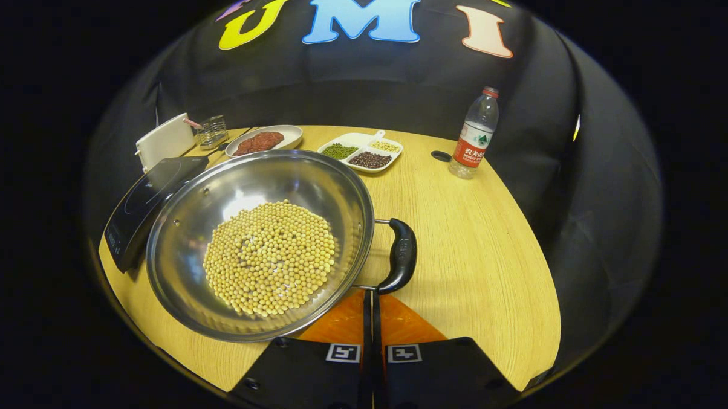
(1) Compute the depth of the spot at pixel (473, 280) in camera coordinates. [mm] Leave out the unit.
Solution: 195
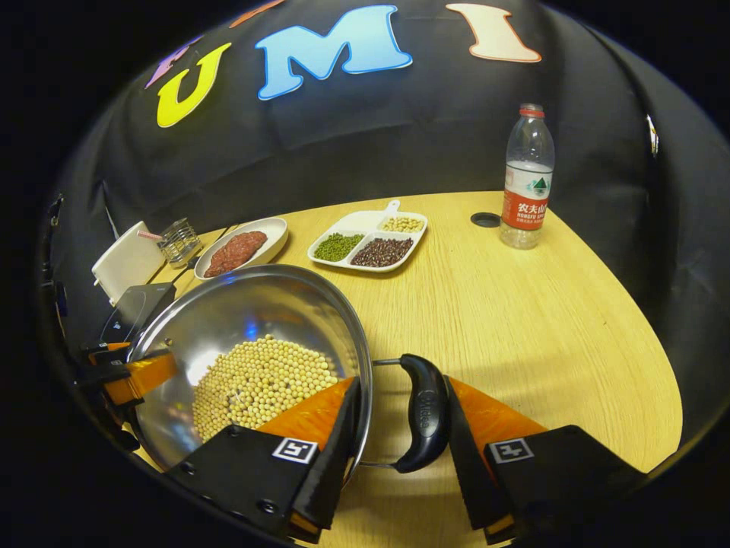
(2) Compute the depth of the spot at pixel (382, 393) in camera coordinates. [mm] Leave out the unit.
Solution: 183
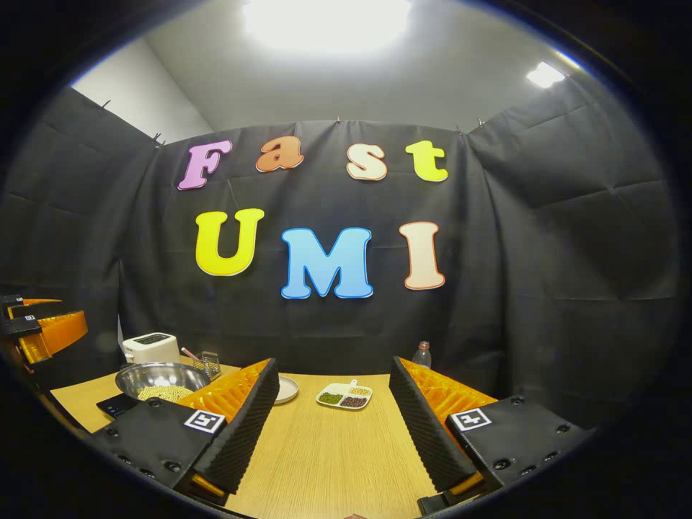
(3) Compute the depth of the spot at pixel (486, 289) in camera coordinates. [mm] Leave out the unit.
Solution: 849
